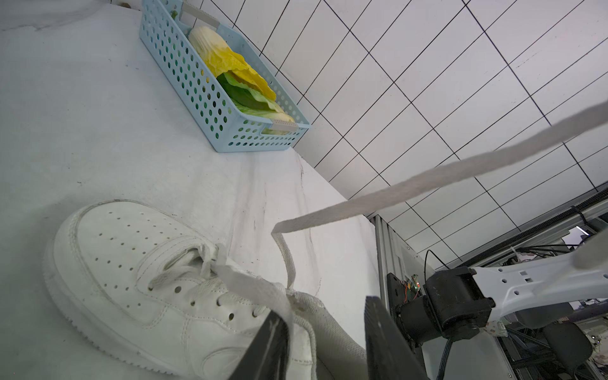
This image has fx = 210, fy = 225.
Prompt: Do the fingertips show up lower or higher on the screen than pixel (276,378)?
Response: Higher.

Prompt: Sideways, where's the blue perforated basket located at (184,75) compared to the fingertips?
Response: 20.2cm to the left.

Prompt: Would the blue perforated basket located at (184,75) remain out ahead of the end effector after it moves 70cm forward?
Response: No.

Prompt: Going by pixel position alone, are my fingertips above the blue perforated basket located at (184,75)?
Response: No.

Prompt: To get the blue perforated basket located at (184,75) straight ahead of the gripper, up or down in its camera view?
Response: Up.

